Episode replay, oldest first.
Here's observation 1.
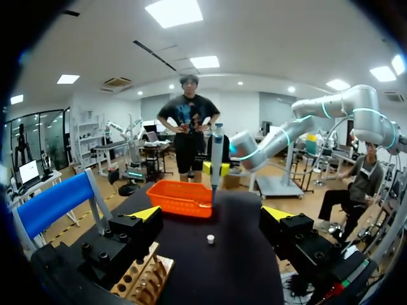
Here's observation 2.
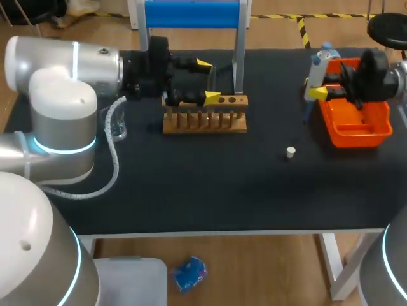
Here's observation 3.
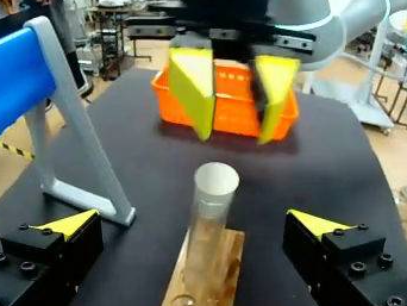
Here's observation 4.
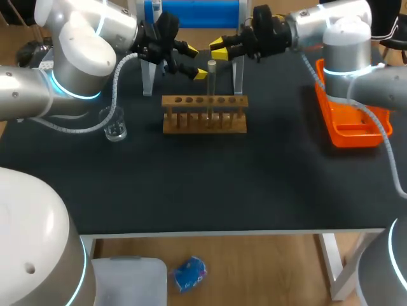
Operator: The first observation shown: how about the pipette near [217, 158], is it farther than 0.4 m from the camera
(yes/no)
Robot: no
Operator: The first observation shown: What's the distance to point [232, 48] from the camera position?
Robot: roughly 1.89 m
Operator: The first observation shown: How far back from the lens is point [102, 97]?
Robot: roughly 3.36 m
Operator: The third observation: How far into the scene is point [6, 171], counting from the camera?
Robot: roughly 1.31 m
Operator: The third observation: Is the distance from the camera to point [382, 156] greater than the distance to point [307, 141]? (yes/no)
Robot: yes
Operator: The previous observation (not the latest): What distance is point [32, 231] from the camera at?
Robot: roughly 0.07 m
